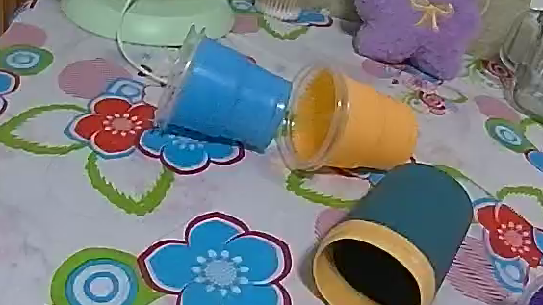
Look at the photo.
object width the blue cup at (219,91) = 7.9 centimetres
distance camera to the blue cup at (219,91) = 38.6 centimetres
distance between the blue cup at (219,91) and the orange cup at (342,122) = 8.3 centimetres
